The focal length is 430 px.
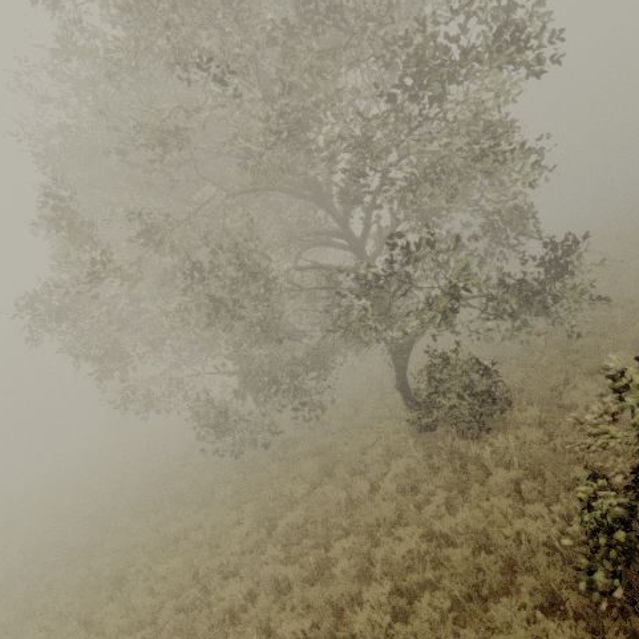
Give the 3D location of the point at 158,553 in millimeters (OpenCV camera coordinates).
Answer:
(-4743, 6926, 12173)

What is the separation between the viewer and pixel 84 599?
10583 mm

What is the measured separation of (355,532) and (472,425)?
3973 millimetres

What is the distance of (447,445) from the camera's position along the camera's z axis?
10.6 m

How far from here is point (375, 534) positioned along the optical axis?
8.53 meters

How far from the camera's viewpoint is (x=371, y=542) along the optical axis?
8.87 metres

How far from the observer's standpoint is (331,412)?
1800cm

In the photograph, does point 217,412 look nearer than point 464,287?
No

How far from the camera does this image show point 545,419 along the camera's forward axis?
10.3m

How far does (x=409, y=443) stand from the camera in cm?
1163

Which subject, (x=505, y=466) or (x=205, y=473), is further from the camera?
(x=205, y=473)

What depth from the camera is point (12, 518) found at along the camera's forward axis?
25.9 meters

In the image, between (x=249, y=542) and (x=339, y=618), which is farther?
(x=249, y=542)

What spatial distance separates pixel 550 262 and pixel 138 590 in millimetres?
14176

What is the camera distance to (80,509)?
21283 mm

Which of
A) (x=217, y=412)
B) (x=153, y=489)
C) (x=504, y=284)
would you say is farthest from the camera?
(x=153, y=489)

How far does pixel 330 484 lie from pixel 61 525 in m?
15.9

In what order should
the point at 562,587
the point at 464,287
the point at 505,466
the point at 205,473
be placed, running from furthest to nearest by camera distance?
the point at 205,473, the point at 505,466, the point at 464,287, the point at 562,587

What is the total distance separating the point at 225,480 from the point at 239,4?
47.3 feet

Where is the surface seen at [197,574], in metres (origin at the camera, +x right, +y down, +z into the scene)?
(-3.06, 6.41, 10.34)

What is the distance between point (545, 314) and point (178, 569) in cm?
1174
